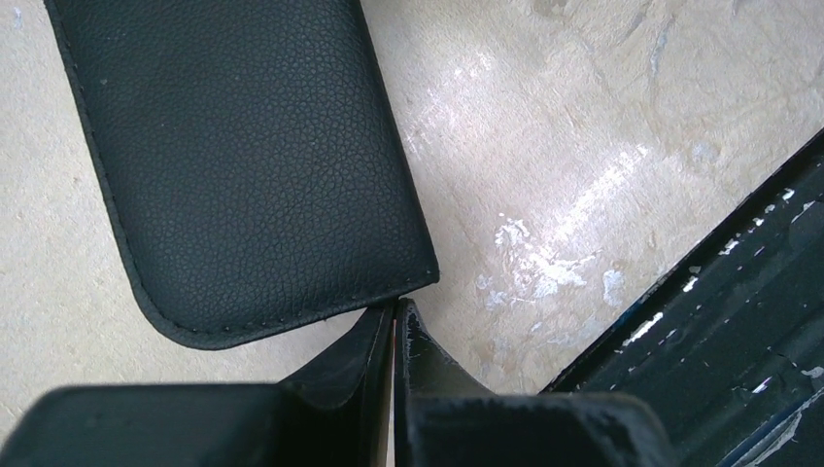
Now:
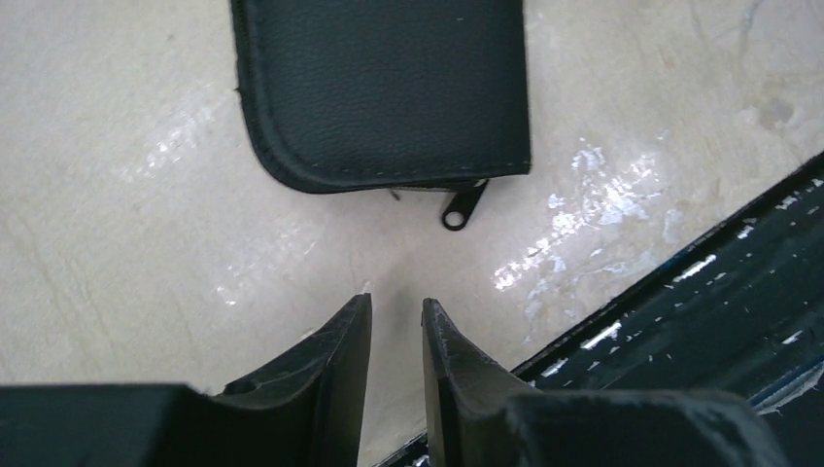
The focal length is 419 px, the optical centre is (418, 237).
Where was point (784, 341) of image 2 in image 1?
[754, 390]
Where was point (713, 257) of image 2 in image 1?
[660, 315]
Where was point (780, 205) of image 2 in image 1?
[723, 251]
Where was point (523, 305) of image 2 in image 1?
hidden
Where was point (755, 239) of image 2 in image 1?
[702, 290]
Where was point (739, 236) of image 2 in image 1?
[685, 289]
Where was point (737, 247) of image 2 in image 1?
[684, 301]
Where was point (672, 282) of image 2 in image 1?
[622, 346]
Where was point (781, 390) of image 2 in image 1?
[758, 444]
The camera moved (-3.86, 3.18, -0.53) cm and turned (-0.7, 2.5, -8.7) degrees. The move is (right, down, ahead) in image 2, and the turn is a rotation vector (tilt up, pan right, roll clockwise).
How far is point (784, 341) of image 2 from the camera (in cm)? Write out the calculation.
Match in image 1: (754, 390)
Lens distortion: small
With the camera's turn undone = (754, 390) rotated by (0.7, -2.5, 8.7) degrees = (698, 425)
Parallax in x = 698 − 784 = -86 px
Pixels from centre = 698 − 418 = 280 px
Depth = (focal length × move right − pixels from centre × move ahead) / parallax = (419 × (-3.86) − 280 × (-0.53)) / (-86) = (-1617.34 − (-148.4)) / (-86) = -1468.94 / (-86) = 17.1 cm
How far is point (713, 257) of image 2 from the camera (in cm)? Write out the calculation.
Match in image 1: (660, 315)
Lens distortion: small
With the camera's turn undone = (660, 315) rotated by (0.7, -2.5, 8.7) degrees = (622, 341)
Parallax in x = 622 − 713 = -91 px
Pixels from centre = 622 − 418 = 204 px
Depth = (focal length × move right − pixels from centre × move ahead) / parallax = (419 × (-3.86) − 204 × (-0.53)) / (-91) = (-1617.34 − (-108.12)) / (-91) = -1509.22 / (-91) = 16.6 cm
